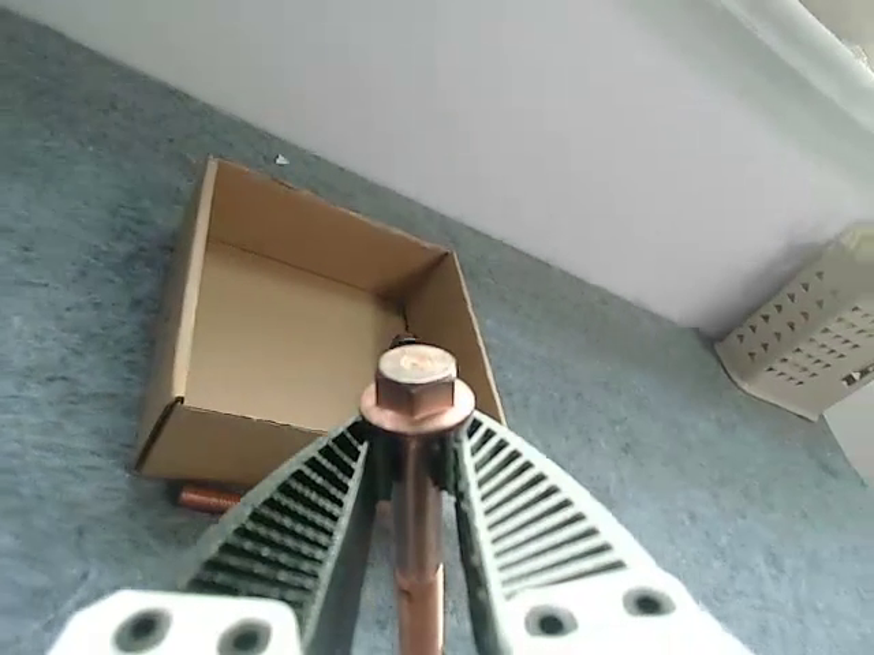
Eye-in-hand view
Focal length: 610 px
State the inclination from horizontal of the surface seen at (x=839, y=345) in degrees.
89
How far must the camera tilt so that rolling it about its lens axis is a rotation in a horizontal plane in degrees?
56
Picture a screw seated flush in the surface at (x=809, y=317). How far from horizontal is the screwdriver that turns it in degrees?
1
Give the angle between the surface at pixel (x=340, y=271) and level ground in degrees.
87
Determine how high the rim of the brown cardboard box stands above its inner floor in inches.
2
